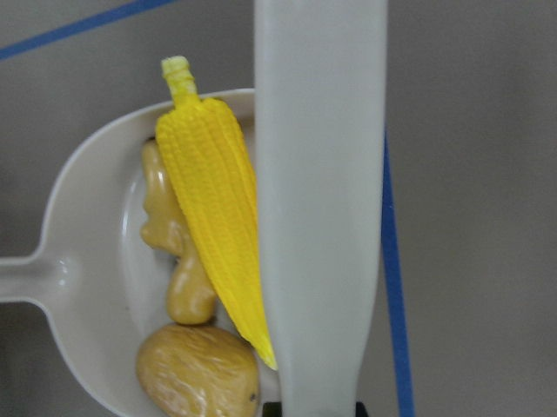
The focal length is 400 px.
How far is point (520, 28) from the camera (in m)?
0.221
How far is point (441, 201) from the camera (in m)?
0.241
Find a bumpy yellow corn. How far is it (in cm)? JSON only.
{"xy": [200, 138], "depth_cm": 22.2}
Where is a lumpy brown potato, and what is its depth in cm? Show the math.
Pixel: (196, 369)
Endpoints: (137, 370), (257, 370)
Span in the image = 257 - 137 = 120 px
Actual span ≈ 7.3 cm
Distance from the camera = focal length * actual span / span in the image = 400 * 7.3 / 120 = 24.3 cm
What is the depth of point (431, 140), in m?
0.239
